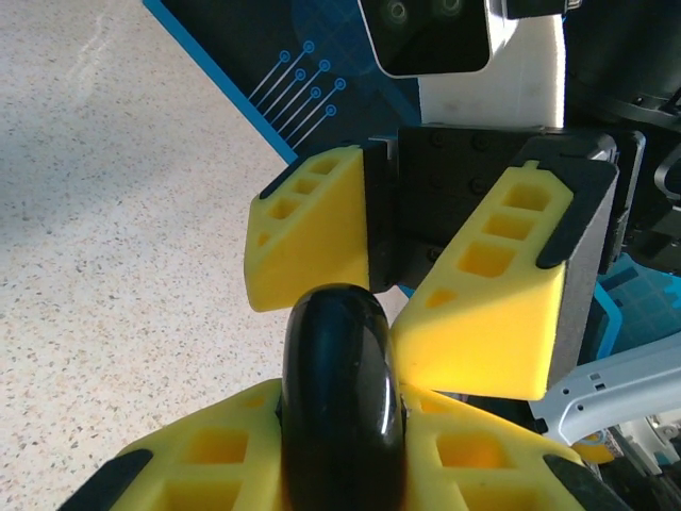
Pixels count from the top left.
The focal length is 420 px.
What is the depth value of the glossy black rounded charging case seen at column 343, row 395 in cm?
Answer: 6.4
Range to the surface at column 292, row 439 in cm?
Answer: 6.5
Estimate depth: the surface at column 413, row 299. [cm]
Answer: 9.0
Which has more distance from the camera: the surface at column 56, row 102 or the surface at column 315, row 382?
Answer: surface at column 56, row 102
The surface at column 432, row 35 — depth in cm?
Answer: 12.5
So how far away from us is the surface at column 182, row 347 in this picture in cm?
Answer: 34.4
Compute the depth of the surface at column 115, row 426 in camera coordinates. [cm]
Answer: 27.5
